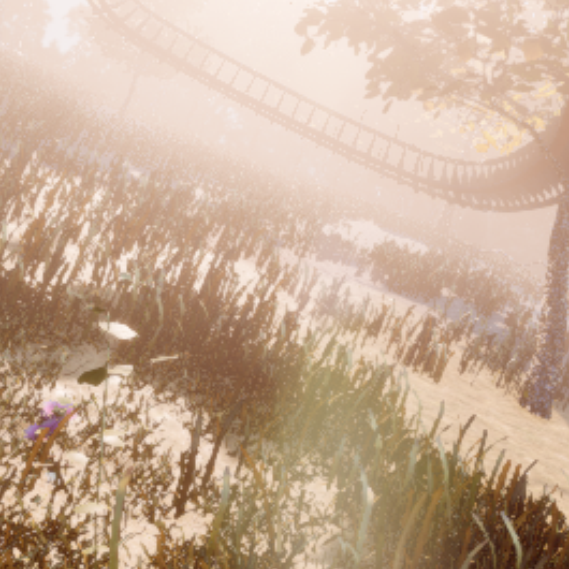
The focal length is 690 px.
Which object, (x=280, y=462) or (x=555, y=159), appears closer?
(x=280, y=462)

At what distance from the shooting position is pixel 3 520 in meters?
6.58

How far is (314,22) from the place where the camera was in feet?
55.2

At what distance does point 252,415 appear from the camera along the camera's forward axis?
1124 cm

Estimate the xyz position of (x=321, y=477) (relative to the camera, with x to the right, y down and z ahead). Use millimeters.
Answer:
(567, 2566, 10215)

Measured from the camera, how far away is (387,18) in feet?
54.8

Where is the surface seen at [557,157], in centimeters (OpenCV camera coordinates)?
(805, -381, 1931)

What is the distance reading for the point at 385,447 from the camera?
10.5 meters

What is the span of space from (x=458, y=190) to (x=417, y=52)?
14611mm

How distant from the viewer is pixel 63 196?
1829 cm

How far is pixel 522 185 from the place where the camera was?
78.5 ft

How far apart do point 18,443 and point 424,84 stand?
12959 millimetres

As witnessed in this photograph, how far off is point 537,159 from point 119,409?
15.3m

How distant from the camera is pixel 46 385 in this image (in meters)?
9.77

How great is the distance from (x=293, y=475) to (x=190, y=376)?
104 inches

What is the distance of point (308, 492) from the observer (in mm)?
9889

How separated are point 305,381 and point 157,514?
14.9ft

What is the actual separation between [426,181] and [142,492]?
2744 centimetres

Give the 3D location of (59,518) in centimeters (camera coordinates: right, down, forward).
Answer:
(-209, 211, 717)
